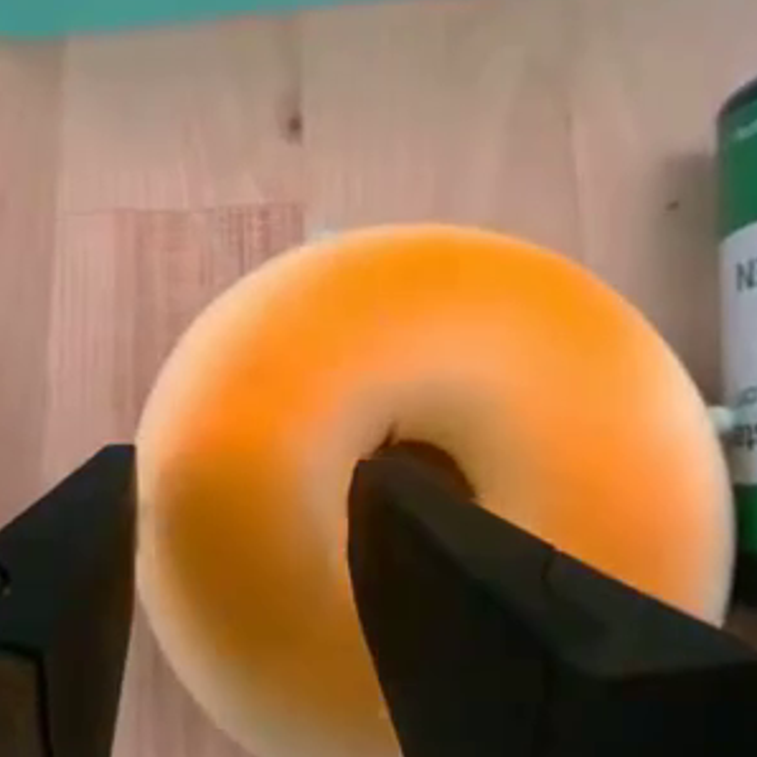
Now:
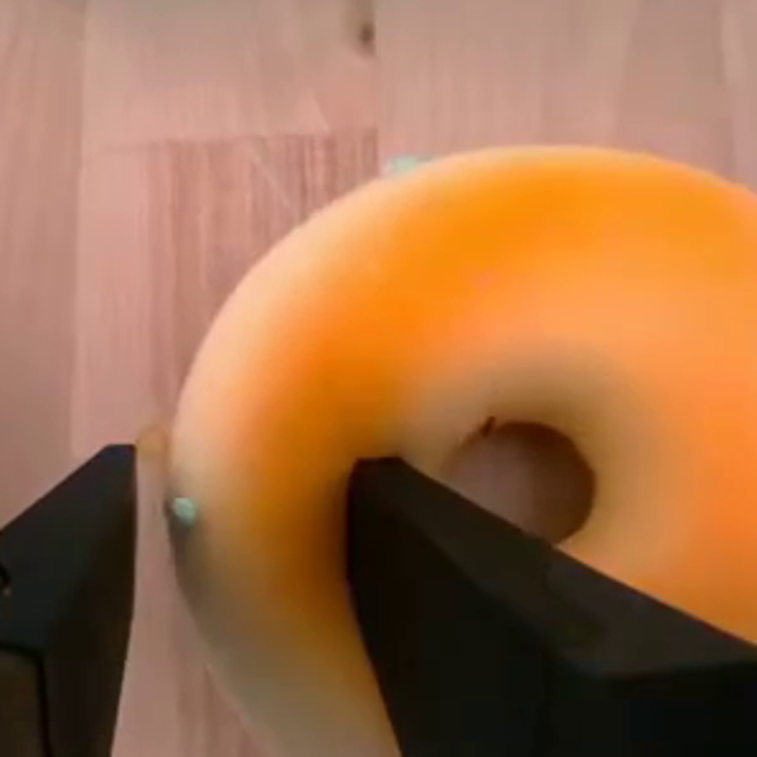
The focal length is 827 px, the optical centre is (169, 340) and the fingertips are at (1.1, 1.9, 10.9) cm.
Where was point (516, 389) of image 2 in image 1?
[414, 414]
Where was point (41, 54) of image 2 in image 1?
[23, 131]
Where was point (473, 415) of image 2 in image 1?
[370, 436]
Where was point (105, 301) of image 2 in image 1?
[73, 340]
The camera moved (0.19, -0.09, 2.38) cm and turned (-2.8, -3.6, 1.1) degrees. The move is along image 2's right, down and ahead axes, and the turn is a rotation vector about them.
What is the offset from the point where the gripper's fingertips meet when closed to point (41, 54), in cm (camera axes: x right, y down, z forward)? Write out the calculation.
Same point in image 1: (23, 131)
Lens distortion: small
Without the rotation = (23, 131) rotated by (2.8, 3.6, -1.1) degrees = (70, 92)
Disparity in y = 92 - 54 = 38 px
Pixels from centre = 92 - 340 = -248 px
Depth = (focal length × move down - pixels from centre × move ahead) / disparity = (827 × (-0.09) - (-248) × 2.38) / 38 = (-74.43 - (-590.24)) / 38 = 515.81 / 38 = 13.6 cm
Right of the camera = (x - centre x) × depth / focal length = (41 - 169) × 13.6 / 827 = -2.1 cm
Down from the camera = (y - centre y) × depth / focal length = (54 - 340) × 13.6 / 827 = -4.7 cm
From the fingertips = (right, down, depth) - fingertips = (-2.1, -4.7, 13.6) - (1.1, 1.9, 10.9) = (-3.2, -6.6, 2.7) cm
Between the fingers? no
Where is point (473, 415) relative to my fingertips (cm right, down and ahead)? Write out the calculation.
Same point in image 1: (370, 436)
Lens distortion: small
Without the rotation = (370, 436) rotated by (2.8, 3.6, -1.1) degrees = (426, 392)
Disparity in x = 426 - 473 = -47 px
Pixels from centre = 426 - 169 = 257 px
Depth = (focal length × move right - pixels from centre × move ahead) / disparity = (827 × 0.19 - 257 × 2.38) / (-47) = (157.13 - 611.66) / (-47) = -454.53 / (-47) = 9.7 cm
Right of the camera = (x - centre x) × depth / focal length = (473 - 169) × 9.7 / 827 = 3.6 cm
Down from the camera = (y - centre y) × depth / focal length = (415 - 340) × 9.7 / 827 = 0.9 cm
From the fingertips = (right, down, depth) - fingertips = (3.6, 0.9, 9.7) - (1.1, 1.9, 10.9) = (2.5, -1.0, -1.2) cm
Between the fingers? maybe
